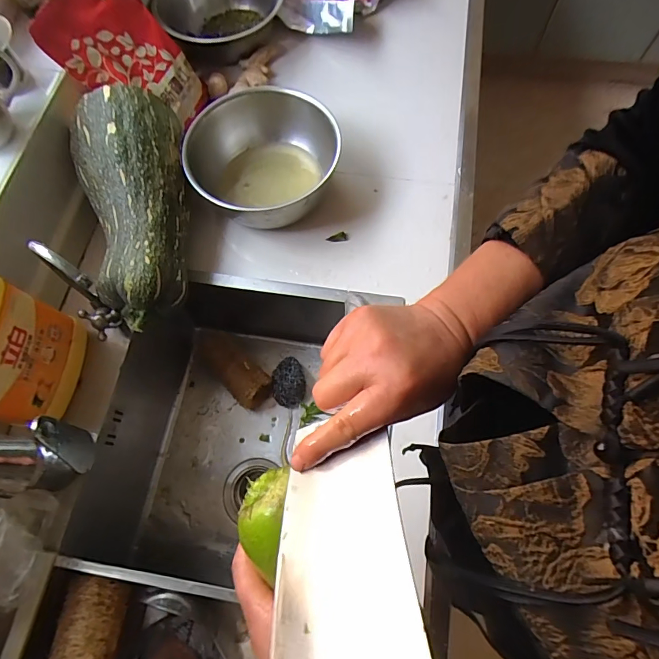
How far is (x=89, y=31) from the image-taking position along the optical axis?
574mm

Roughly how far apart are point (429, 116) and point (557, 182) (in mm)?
767

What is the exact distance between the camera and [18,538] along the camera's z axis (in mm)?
456

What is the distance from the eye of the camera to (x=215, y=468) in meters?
0.726

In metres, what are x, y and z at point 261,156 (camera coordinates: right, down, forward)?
(-0.116, -0.292, 0.696)

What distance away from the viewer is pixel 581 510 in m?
0.210

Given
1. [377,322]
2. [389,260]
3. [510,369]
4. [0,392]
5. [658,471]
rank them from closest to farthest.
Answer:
[658,471], [510,369], [377,322], [0,392], [389,260]

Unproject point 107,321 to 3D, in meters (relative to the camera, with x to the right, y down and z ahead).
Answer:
(-0.297, -0.010, 0.551)

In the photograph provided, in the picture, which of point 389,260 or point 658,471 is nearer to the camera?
point 658,471

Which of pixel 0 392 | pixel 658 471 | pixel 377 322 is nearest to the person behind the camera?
pixel 658 471

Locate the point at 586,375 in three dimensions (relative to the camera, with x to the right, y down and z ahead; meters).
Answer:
(0.141, 0.025, 0.225)

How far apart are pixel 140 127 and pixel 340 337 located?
1.502 feet

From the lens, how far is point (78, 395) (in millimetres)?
570

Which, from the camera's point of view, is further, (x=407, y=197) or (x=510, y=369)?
(x=407, y=197)

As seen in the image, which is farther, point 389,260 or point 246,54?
point 246,54

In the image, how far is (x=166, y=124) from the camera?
57.5cm

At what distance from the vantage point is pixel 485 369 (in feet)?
0.812

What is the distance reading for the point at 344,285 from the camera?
599 mm

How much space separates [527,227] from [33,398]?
0.561m

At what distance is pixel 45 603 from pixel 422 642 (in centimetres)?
53.5

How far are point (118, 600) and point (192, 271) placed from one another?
435mm

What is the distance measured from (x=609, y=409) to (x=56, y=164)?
32.98 inches

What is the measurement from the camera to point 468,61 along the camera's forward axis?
2.603 feet
